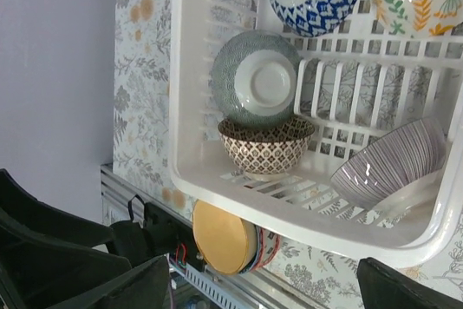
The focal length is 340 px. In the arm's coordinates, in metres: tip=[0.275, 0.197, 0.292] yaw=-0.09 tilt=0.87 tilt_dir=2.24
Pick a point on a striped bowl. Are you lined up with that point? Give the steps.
Striped bowl: pixel (410, 152)
Where the gripper would land if lowered straight down: (396, 173)
Error right in the image ≈ 0.007 m
Error up in the image ≈ 0.017 m
Image right, in the arm's axes = (cos(yaw), sin(yaw)) = (cos(-0.09), sin(-0.09)) = (0.996, -0.090)
Image up, in the arm's axes = (-sin(yaw), cos(yaw)) = (0.090, 0.996)
Move = error right × image right + error up × image up = 0.007 × (0.996, -0.090) + 0.017 × (0.090, 0.996) = (0.009, 0.016) m
New position = tip + move = (0.275, 0.197) + (0.009, 0.016) = (0.284, 0.213) m
Distance to move = √(0.009² + 0.016²) = 0.018 m
Lined up (within 0.02 m)? 0.018 < 0.02, so yes
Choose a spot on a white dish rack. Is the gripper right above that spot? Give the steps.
White dish rack: pixel (437, 76)
Where the gripper would land if lowered straight down: (396, 173)
Error right in the image ≈ -0.005 m, after correcting for the viewing angle (in raw pixels, the point is right of the landing spot)
Error up in the image ≈ 0.080 m
Image right, in the arm's axes = (cos(yaw), sin(yaw)) = (cos(-0.09), sin(-0.09)) = (0.996, -0.090)
Image up, in the arm's axes = (-sin(yaw), cos(yaw)) = (0.090, 0.996)
Move = error right × image right + error up × image up = -0.005 × (0.996, -0.090) + 0.080 × (0.090, 0.996) = (0.002, 0.080) m
New position = tip + move = (0.275, 0.197) + (0.002, 0.080) = (0.277, 0.277) m
Distance to move = √(0.002² + 0.080²) = 0.080 m
Lined up (within 0.02 m)? 0.080 ≥ 0.02, so no
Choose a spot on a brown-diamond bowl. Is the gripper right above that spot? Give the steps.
Brown-diamond bowl: pixel (265, 154)
Where the gripper would land if lowered straight down: (396, 173)
Error right in the image ≈ -0.144 m
Error up in the image ≈ 0.001 m
Image right, in the arm's axes = (cos(yaw), sin(yaw)) = (cos(-0.09), sin(-0.09)) = (0.996, -0.090)
Image up, in the arm's axes = (-sin(yaw), cos(yaw)) = (0.090, 0.996)
Move = error right × image right + error up × image up = -0.144 × (0.996, -0.090) + 0.001 × (0.090, 0.996) = (-0.143, 0.014) m
New position = tip + move = (0.275, 0.197) + (-0.143, 0.014) = (0.132, 0.211) m
Distance to move = √((-0.143)² + 0.014²) = 0.144 m
Lined up (within 0.02 m)? 0.144 ≥ 0.02, so no
